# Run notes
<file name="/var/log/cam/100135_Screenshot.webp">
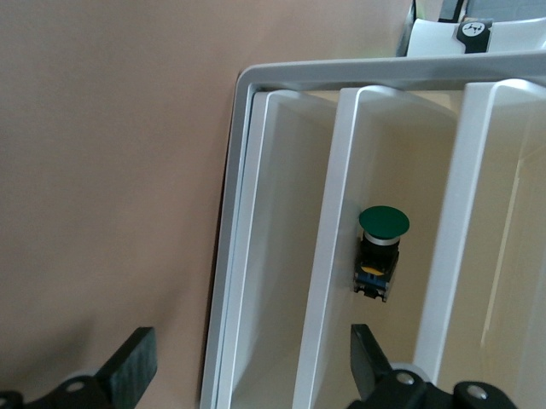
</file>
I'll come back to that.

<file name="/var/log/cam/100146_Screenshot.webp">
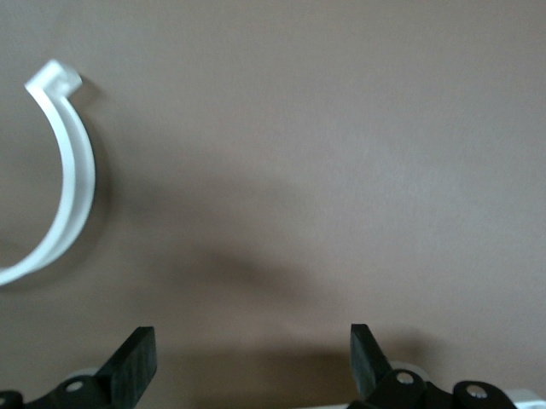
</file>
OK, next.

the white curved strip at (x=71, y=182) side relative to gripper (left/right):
Left
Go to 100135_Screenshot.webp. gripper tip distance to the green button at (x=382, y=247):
0.14 m
